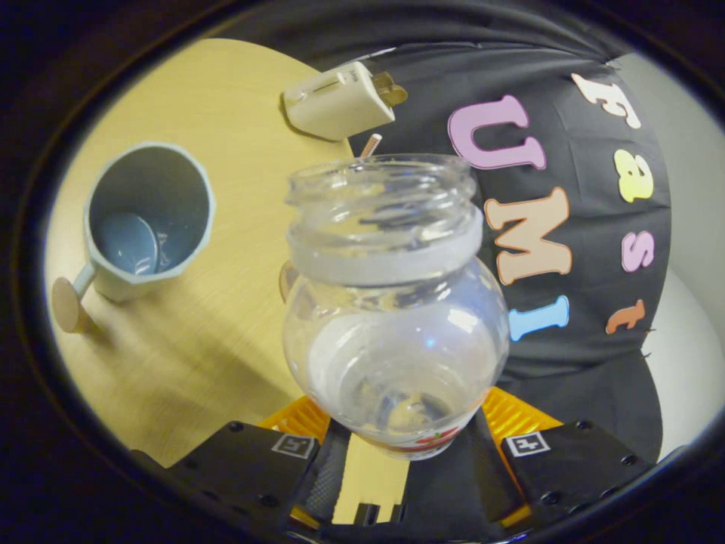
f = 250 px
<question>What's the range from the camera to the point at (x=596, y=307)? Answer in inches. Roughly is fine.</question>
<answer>26 in.</answer>
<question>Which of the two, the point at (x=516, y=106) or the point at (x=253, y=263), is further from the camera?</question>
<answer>The point at (x=516, y=106).</answer>
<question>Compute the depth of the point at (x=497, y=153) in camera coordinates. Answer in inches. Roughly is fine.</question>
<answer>25 in.</answer>
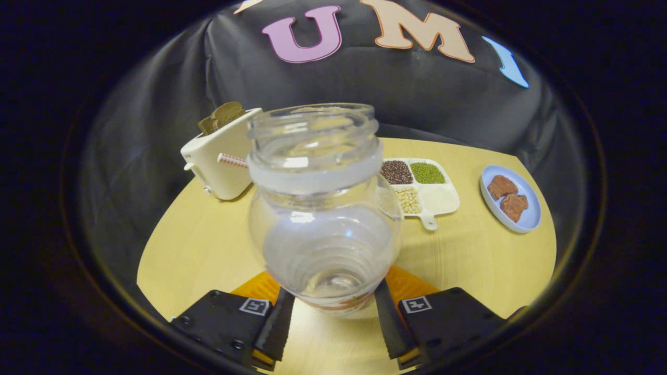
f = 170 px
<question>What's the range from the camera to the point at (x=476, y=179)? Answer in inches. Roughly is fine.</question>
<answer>11 in.</answer>
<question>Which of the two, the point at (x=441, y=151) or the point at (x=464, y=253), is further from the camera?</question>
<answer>The point at (x=441, y=151).</answer>
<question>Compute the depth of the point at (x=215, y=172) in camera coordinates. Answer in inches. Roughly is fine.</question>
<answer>11 in.</answer>
